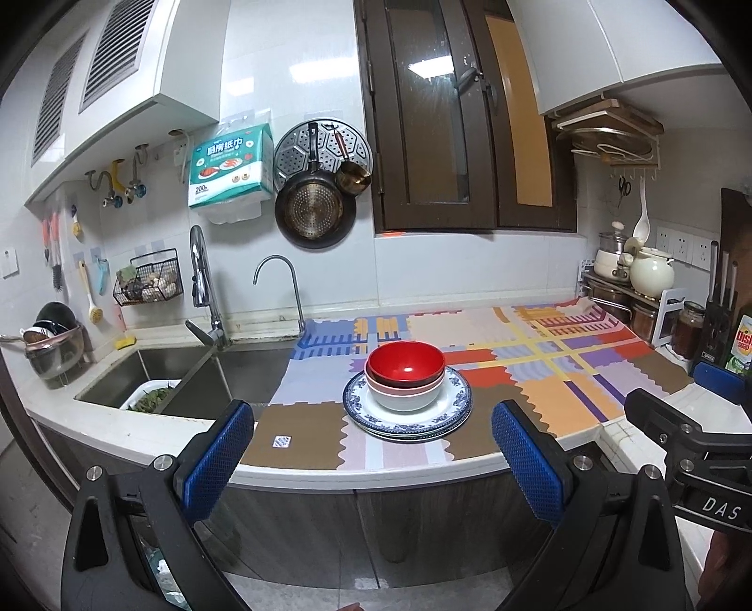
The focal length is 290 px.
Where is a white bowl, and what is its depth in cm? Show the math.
Position in the image: (393, 402)
Edges: (373, 397), (436, 397)
Size in pixels = 436 - 373 = 63 px
Actual size: about 9.3 cm
Depth = focal length * actual size / size in pixels = 290 * 9.3 / 63 = 42.8 cm
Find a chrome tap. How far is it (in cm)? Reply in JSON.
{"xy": [205, 295], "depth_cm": 53.9}
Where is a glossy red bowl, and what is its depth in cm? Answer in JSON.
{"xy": [403, 364], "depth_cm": 47.1}
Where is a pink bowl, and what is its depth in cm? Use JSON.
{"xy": [372, 382], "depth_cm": 41.2}
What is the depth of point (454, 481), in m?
0.368
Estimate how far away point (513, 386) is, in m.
0.482
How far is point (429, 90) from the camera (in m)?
0.636
